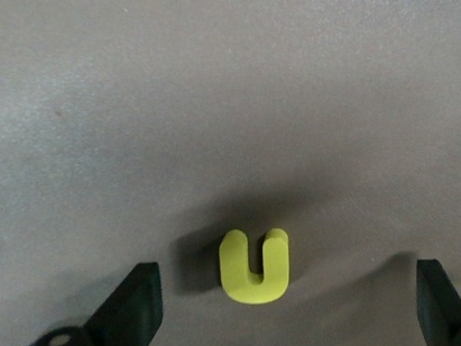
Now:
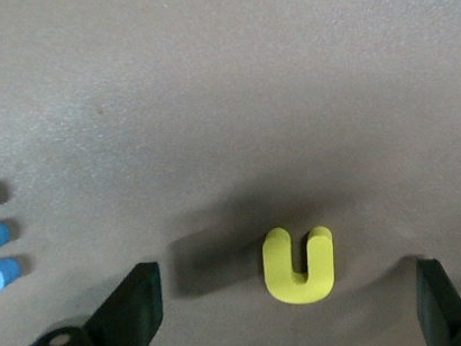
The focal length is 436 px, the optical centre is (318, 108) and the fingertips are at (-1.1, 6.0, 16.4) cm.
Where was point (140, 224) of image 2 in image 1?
[98, 225]
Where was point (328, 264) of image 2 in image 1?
[283, 265]
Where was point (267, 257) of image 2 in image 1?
[224, 259]
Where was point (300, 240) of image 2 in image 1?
[256, 242]
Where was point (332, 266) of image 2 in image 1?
[288, 267]
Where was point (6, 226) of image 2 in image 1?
out of view
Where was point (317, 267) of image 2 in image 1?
[273, 269]
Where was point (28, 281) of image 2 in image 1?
out of view
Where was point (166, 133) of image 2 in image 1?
[125, 135]
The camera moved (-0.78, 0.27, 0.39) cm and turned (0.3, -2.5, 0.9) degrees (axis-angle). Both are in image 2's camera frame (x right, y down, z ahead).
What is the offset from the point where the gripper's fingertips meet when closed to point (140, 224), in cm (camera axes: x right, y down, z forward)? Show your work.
Same point in image 1: (98, 225)
Lens distortion: small
Corrected for the turn = (98, 225) rotated by (-0.3, 2.5, -0.9) degrees = (123, 228)
Shift in x = 123 - 140 = -17 px
Pixels from centre = 123 - 318 = -195 px
Depth = (focal length * move right - pixels from centre * move ahead) / shift = (436 * (-0.78) - (-195) * 0.39) / (-17) = (-340.08 - (-76.05)) / (-17) = -264.03 / (-17) = 15.5 cm
Right of the camera = (x - centre x) * depth / focal length = (140 - 318) * 15.5 / 436 = -6.3 cm
Down from the camera = (y - centre y) * depth / focal length = (224 - 108) * 15.5 / 436 = 4.1 cm
Offset = (right, down, depth) - fingertips = (-6.3, 4.1, 15.5) - (-1.1, 6.0, 16.4) = (-5.2, -1.9, -0.9) cm
Would closing now pinch that exact spot? no
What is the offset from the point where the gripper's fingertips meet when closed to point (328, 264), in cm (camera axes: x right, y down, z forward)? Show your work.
Same point in image 1: (283, 265)
Lens distortion: small
Corrected for the turn = (283, 265) rotated by (-0.3, 2.5, -0.9) degrees = (305, 268)
Shift in x = 305 - 328 = -23 px
Pixels from centre = 305 - 318 = -13 px
Depth = (focal length * move right - pixels from centre * move ahead) / shift = (436 * (-0.78) - (-13) * 0.39) / (-23) = (-340.08 - (-5.07)) / (-23) = -335.01 / (-23) = 14.6 cm
Right of the camera = (x - centre x) * depth / focal length = (328 - 318) * 14.6 / 436 = 0.3 cm
Down from the camera = (y - centre y) * depth / focal length = (264 - 108) * 14.6 / 436 = 5.2 cm
Offset = (right, down, depth) - fingertips = (0.3, 5.2, 14.6) - (-1.1, 6.0, 16.4) = (1.4, -0.8, -1.8) cm
Would closing now pinch that exact spot? yes
